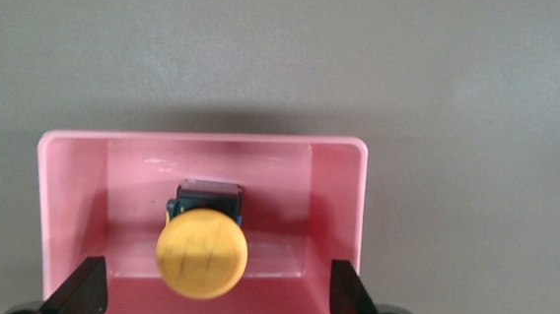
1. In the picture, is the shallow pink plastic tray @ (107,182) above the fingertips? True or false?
True.
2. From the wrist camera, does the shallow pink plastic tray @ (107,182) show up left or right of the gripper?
To center on the shallow pink plastic tray @ (107,182), the arm must translate left.
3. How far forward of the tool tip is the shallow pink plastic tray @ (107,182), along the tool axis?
Along the tool axis, the shallow pink plastic tray @ (107,182) sits beyond the tool tip by 7.2 cm.
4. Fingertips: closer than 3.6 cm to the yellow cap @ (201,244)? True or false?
True
